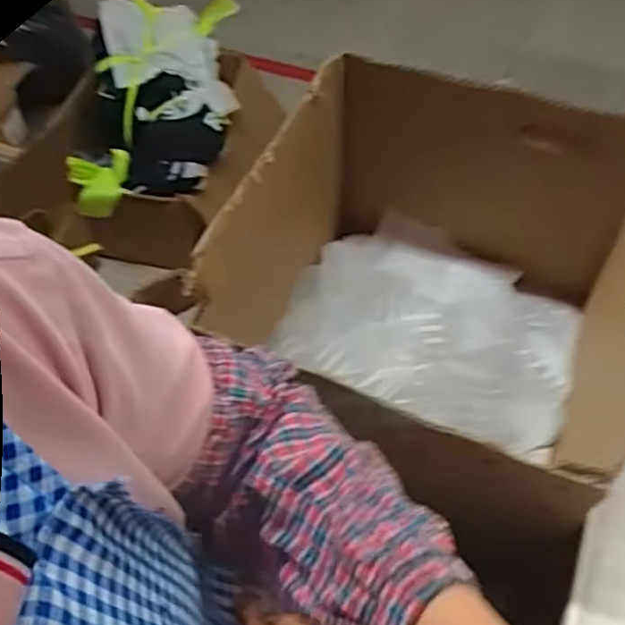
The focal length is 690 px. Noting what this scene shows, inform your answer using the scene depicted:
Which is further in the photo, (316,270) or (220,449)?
(316,270)

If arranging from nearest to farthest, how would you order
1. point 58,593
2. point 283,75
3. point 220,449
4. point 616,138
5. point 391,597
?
1. point 58,593
2. point 391,597
3. point 220,449
4. point 616,138
5. point 283,75

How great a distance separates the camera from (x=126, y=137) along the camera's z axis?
1608 mm

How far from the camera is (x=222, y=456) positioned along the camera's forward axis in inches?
14.02

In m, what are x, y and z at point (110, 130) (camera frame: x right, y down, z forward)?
(-0.485, -0.438, 1.656)

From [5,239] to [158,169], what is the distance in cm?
124.0

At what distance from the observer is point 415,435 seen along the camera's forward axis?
485 mm

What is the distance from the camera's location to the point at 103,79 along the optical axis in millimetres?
1616

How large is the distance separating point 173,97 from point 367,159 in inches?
32.15

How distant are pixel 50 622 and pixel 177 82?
1.440 metres

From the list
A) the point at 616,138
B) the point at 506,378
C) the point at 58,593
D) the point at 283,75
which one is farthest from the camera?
the point at 283,75

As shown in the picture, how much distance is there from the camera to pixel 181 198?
56.92 inches

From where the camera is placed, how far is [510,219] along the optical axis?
2.785 ft

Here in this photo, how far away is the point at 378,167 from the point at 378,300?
0.168 m

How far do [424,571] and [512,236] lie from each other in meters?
0.652

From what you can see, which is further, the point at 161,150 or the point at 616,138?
the point at 161,150

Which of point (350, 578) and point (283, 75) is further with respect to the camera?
point (283, 75)

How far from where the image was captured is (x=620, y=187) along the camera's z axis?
74.4 centimetres

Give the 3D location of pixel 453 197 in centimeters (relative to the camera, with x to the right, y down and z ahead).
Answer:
(17.6, -14.4, 85.5)

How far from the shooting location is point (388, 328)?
813mm

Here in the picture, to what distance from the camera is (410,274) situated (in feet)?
2.836

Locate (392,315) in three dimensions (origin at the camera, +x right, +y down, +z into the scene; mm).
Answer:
(95, 3, 818)

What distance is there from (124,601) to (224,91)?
4.644ft
